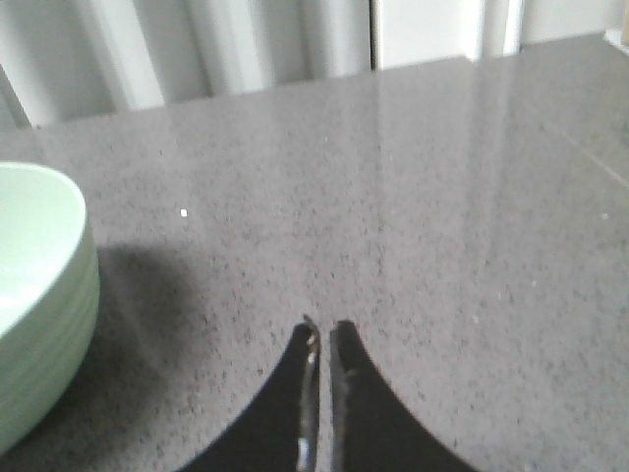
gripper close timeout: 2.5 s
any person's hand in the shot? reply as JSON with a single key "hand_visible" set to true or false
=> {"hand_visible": false}
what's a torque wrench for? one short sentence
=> It tightens a bolt or nut to a specific torque.
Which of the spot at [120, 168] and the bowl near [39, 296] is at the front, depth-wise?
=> The bowl near [39, 296].
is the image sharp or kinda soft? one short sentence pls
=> It's fairly soft and low-res, with little fine detail.
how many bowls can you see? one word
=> One
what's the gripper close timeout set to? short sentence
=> The gripper close timeout is 2.5 s.
